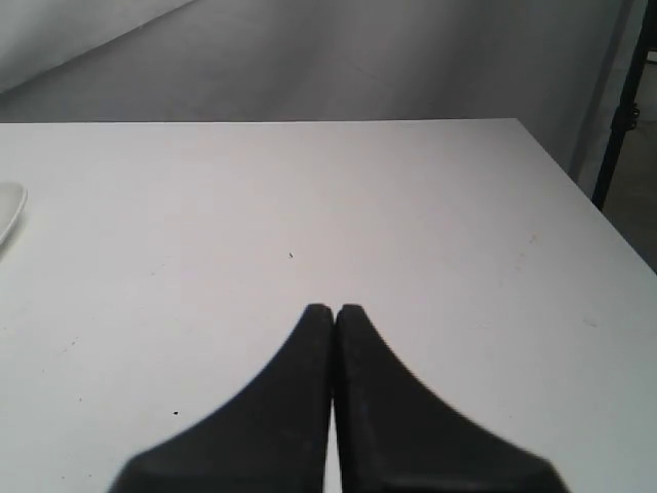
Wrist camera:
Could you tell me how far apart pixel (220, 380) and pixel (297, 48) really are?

64.6 cm

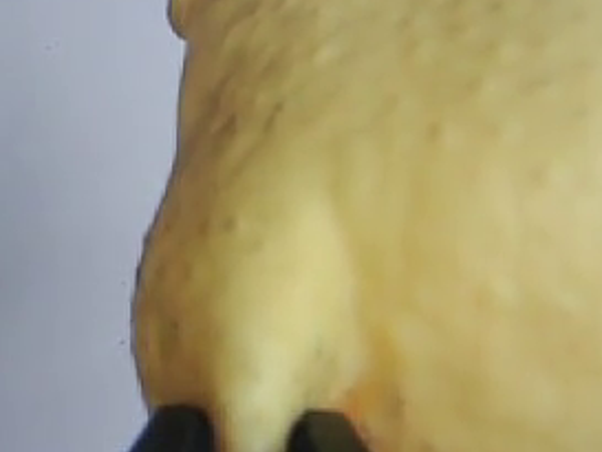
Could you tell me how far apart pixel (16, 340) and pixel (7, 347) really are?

0.4 cm

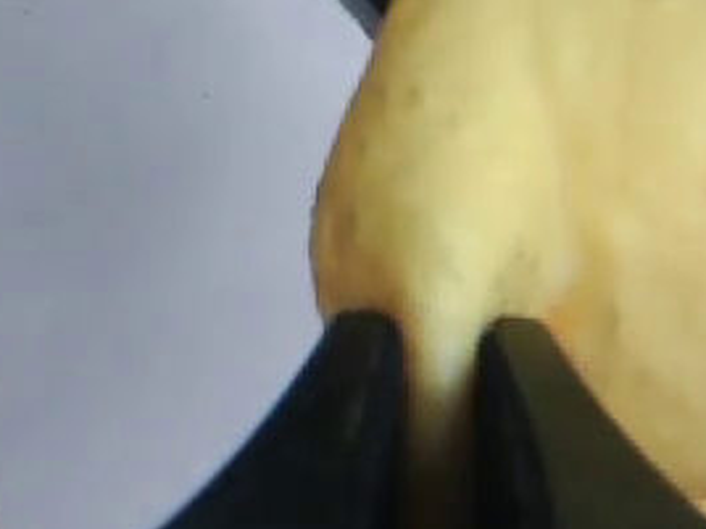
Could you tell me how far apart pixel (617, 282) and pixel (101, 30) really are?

32.9 cm

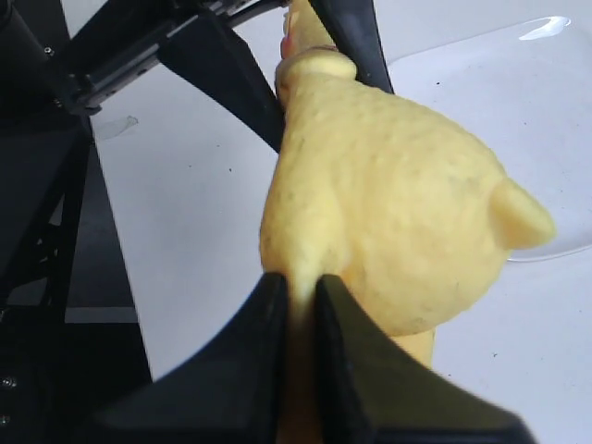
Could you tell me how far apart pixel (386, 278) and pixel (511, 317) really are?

29.8 cm

